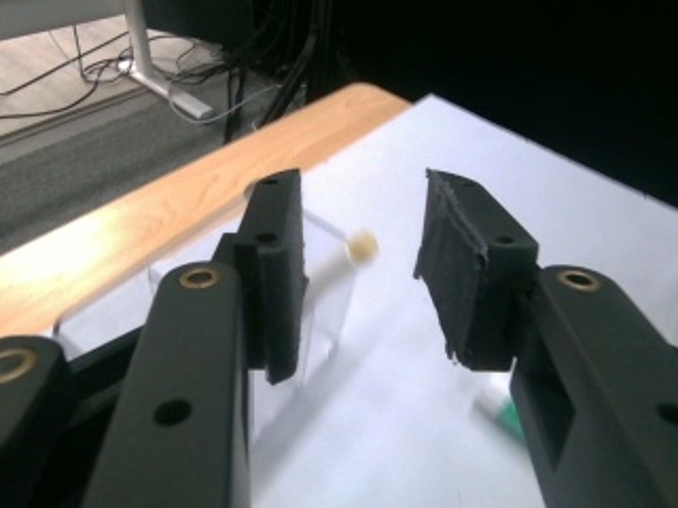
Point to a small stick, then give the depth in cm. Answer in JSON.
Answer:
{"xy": [357, 255], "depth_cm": 23.2}

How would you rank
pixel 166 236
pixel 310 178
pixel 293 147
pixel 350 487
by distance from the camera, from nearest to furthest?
pixel 350 487, pixel 166 236, pixel 310 178, pixel 293 147

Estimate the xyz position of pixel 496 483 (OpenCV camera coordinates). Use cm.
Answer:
(8.3, 12.2, 24.3)

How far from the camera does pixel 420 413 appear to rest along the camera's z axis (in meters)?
0.265

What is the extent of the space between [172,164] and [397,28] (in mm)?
795

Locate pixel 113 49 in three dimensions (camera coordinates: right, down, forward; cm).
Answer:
(-94.8, -85.9, 189.3)

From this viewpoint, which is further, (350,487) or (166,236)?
(166,236)

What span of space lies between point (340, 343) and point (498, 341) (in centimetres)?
20.8

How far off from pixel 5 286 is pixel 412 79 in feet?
4.228

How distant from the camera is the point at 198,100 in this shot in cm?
167.0

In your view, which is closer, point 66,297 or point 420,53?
point 66,297

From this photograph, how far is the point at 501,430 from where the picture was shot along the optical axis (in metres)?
0.263

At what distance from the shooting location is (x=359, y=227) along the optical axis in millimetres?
367

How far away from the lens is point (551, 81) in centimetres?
116.0

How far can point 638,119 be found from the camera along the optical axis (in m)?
1.089

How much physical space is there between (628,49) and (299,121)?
0.924 m

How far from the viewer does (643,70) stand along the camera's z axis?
3.402 ft

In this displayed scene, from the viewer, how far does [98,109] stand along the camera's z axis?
5.209 feet
